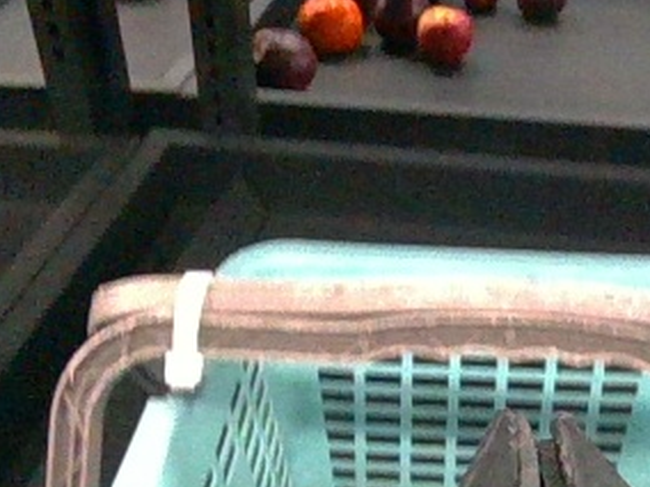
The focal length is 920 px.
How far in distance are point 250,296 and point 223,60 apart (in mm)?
625

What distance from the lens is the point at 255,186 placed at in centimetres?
90.7

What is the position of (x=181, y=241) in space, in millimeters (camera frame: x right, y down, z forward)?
(-129, -2, 870)

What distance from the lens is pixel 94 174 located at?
87.2 centimetres

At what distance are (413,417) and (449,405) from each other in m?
0.02

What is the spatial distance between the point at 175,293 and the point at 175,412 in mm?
115

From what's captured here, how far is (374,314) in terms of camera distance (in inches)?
11.18

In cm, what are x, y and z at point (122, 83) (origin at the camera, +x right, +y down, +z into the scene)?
(-20.7, -16.7, 98.4)

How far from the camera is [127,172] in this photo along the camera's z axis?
861mm

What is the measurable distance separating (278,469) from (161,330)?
0.26 m

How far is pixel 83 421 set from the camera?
0.30 m

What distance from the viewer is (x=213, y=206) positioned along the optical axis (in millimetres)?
864

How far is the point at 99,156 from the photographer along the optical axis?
0.93 meters

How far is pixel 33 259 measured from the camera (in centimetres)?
75.2

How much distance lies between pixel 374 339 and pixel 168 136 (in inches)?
26.13

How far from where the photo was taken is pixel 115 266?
0.79 meters

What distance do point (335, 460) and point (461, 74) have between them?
81.2 cm

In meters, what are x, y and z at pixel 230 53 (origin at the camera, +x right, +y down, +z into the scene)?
(-0.087, -0.178, 0.876)
